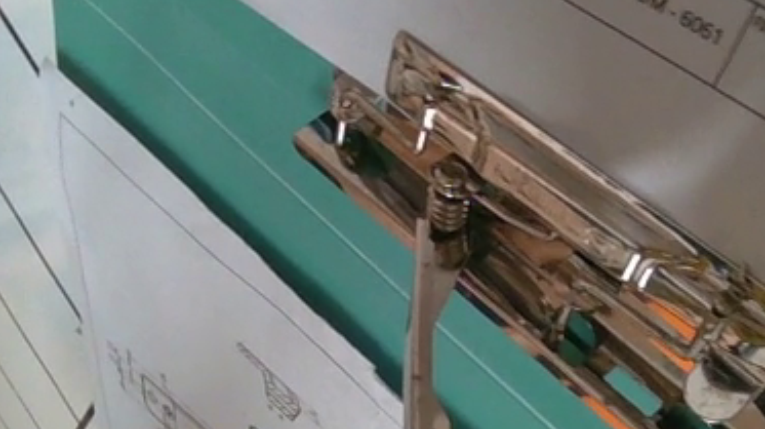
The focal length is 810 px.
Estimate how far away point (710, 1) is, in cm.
9.0
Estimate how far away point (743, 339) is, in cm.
10.6
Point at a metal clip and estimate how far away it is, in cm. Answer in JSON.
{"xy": [657, 327], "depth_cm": 11.5}
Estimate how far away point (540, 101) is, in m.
0.113
